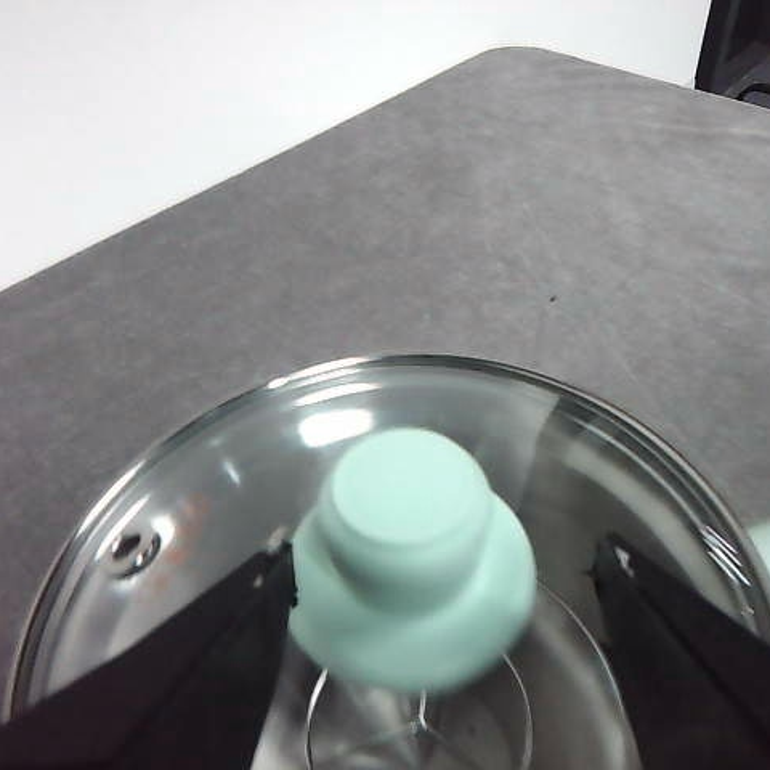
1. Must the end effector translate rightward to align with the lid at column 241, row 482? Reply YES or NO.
NO.
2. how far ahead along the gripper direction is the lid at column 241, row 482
2.8 inches in the pointing direction.
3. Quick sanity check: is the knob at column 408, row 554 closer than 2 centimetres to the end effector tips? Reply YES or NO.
YES.
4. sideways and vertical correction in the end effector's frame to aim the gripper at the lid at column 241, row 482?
Move 2.2 inches to the left and 0.9 inches down.
